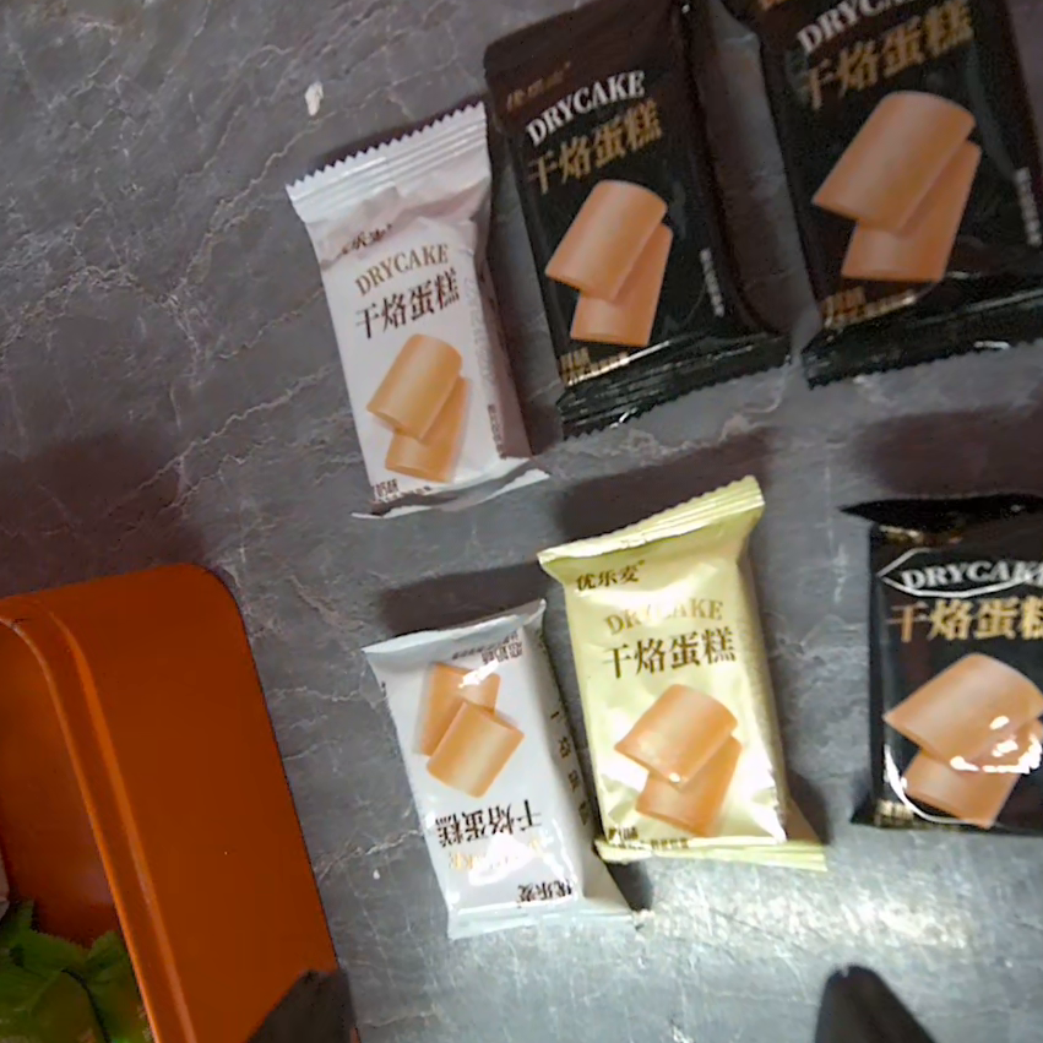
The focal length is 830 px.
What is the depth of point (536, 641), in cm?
20.8
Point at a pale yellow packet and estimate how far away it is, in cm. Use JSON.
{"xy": [657, 582], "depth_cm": 18.8}
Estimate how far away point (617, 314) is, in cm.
18.4
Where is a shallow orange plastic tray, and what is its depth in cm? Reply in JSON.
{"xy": [102, 679], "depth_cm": 21.4}
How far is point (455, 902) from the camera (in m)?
0.22
